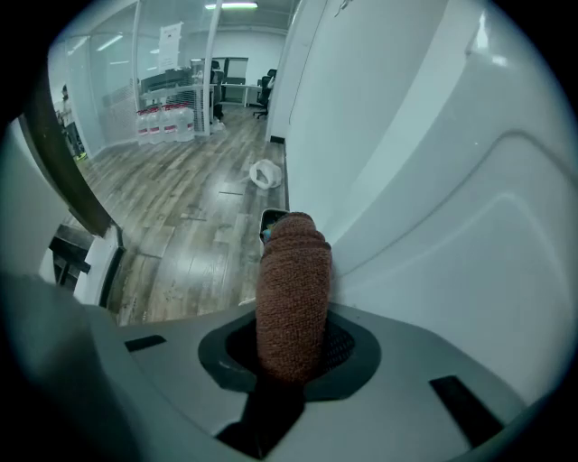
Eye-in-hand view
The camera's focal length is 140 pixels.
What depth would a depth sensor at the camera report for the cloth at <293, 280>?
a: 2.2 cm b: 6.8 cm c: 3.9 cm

b: 6.8 cm

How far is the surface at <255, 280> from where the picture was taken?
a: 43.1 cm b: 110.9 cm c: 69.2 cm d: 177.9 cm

c: 69.2 cm

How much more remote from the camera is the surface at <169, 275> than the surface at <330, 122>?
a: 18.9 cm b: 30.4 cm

a: 18.9 cm

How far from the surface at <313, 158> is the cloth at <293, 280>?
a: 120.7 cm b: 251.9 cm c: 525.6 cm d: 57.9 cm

d: 57.9 cm

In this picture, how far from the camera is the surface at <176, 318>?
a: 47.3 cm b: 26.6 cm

a: 47.3 cm

